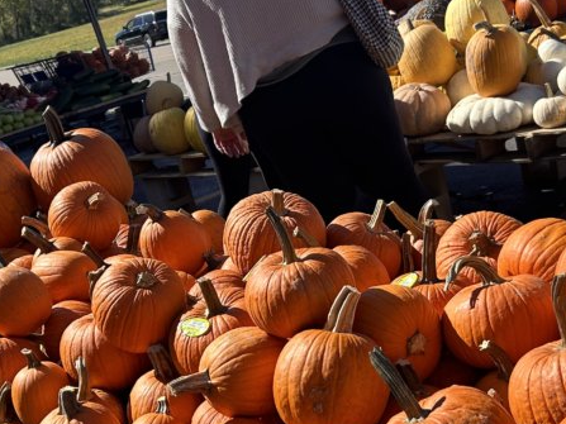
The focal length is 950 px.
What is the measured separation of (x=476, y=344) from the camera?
2.03m

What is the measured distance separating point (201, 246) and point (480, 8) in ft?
12.5

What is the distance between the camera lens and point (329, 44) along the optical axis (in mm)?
3633

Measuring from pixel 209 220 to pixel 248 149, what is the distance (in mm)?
723

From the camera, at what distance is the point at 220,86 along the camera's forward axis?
3749 millimetres

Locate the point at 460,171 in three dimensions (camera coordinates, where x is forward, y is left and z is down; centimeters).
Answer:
(738, -137, -31)

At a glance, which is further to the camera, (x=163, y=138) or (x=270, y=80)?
(x=163, y=138)

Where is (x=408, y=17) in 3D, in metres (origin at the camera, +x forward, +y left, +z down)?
(6.84, -0.89, -1.38)

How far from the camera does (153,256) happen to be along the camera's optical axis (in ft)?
9.55

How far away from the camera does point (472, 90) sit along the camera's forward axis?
546cm

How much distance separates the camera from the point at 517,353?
6.59ft

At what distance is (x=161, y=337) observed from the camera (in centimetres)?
247

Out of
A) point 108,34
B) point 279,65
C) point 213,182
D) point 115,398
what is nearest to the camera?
point 115,398

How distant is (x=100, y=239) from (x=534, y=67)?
3139 mm

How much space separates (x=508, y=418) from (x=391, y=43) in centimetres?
217

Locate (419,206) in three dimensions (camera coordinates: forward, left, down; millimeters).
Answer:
(3863, -553, -18)

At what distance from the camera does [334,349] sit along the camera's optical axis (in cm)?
193

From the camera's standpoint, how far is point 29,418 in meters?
2.51

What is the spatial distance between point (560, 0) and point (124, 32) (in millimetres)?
29372

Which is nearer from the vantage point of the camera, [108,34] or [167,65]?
[167,65]

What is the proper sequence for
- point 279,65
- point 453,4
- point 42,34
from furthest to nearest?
point 42,34
point 453,4
point 279,65

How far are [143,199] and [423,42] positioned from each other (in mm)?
3431

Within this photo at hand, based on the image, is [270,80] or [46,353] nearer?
[46,353]
